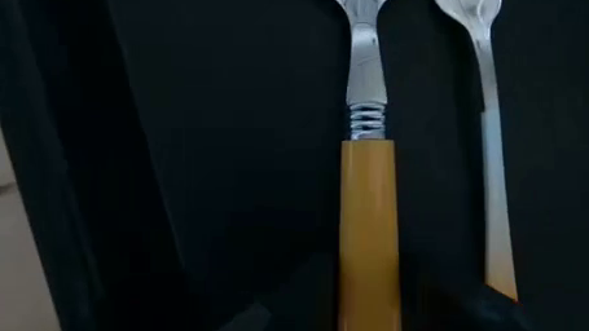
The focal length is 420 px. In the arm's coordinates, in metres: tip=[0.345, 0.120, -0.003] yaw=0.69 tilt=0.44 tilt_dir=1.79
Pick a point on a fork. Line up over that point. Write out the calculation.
Fork: pixel (495, 144)
Where the gripper would land: (378, 272)
Error right in the picture ≈ 0.027 m
Error up in the picture ≈ 0.033 m
Picture right, in the arm's axes = (cos(yaw), sin(yaw)) = (cos(0.69), sin(0.69)) = (0.771, 0.637)
Picture up, in the arm's axes = (-sin(yaw), cos(yaw)) = (-0.637, 0.771)
Move = error right · picture right + error up · picture up = 0.027 · (0.771, 0.637) + 0.033 · (-0.637, 0.771) = (0.000, 0.043) m
Goal = tip + move = (0.345, 0.120) + (0.000, 0.043) = (0.345, 0.163) m
Length of the move = √(0.000² + 0.043²) = 0.043 m
Lined up to begin with (within 0.02 m)? 0.043 ≥ 0.02, so no
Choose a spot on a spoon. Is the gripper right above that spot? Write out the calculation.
Spoon: pixel (368, 285)
Where the gripper would land: (378, 272)
Error right in the picture ≈ -0.005 m
Error up in the picture ≈ -0.001 m
Picture right, in the arm's axes = (cos(yaw), sin(yaw)) = (cos(0.69), sin(0.69)) = (0.771, 0.637)
Picture up, in the arm's axes = (-sin(yaw), cos(yaw)) = (-0.637, 0.771)
Move = error right · picture right + error up · picture up = -0.005 · (0.771, 0.637) + (-0.001) · (-0.637, 0.771) = (-0.003, -0.004) m
Goal = tip + move = (0.345, 0.120) + (-0.003, -0.004) = (0.342, 0.116) m
Length of the move = √((-0.003)² + (-0.004)²) = 0.005 m
Lined up (within 0.02 m)? 0.005 < 0.02, so yes
